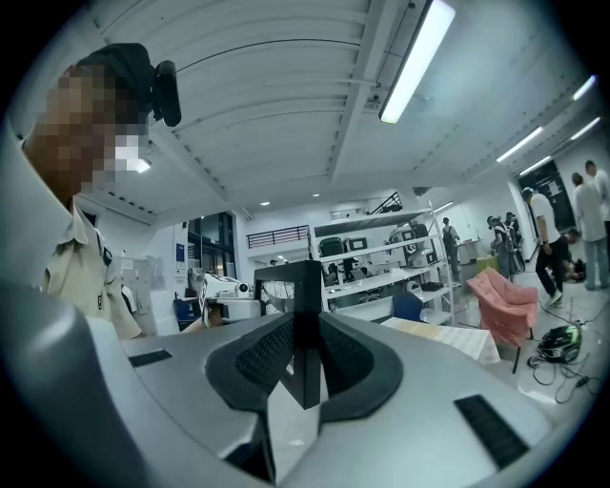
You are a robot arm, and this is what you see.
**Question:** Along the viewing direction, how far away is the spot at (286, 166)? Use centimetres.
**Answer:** About 207 centimetres.

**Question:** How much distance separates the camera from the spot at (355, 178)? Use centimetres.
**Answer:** About 253 centimetres.

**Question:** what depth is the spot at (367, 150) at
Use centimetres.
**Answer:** About 193 centimetres.

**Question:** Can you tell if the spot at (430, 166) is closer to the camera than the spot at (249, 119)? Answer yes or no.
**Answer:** No.

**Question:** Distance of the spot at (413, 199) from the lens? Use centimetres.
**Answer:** About 249 centimetres.

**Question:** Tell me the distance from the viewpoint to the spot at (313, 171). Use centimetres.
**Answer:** About 229 centimetres.

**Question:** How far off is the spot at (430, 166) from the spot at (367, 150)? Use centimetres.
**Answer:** About 173 centimetres.

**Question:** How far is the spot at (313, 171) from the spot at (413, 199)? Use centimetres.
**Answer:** About 210 centimetres.

